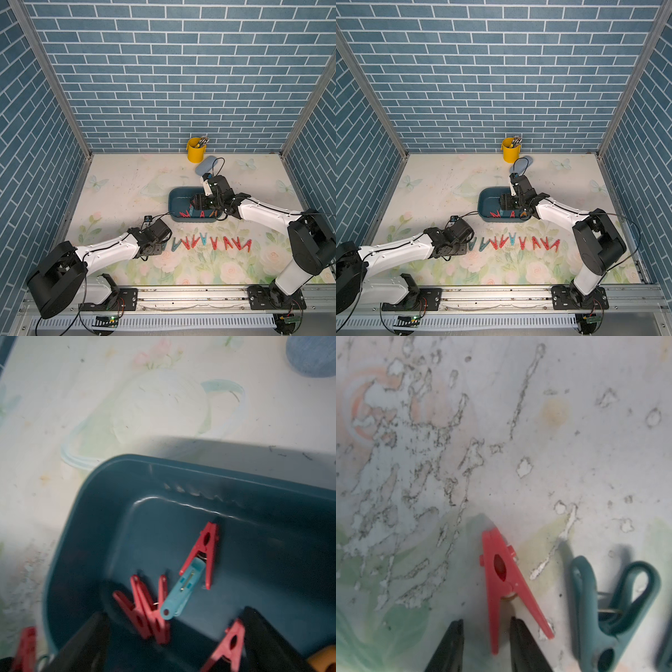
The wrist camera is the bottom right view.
<question>Tell me how far it is between the red clothespin @ (499, 577) and the spot at (407, 556). A rough figure will do.</question>
<answer>5 cm.</answer>
<question>What is the Euclidean distance between the spot at (431, 524) and the spot at (658, 436)? A rough figure will do.</question>
<answer>11 cm.</answer>
<question>What depth does the camera see the red clothespin @ (499, 577) at? A rough figure will do.</question>
<answer>9 cm.</answer>
<question>Depth to the spot at (540, 571), please. A rough figure will do.</question>
<answer>9 cm.</answer>
<question>Are the camera and the spot at (516, 434) separated by more than 15 cm?</question>
<answer>No.</answer>
<question>At what distance from the camera does the spot at (553, 599) appear? A rough figure will do.</question>
<answer>9 cm.</answer>
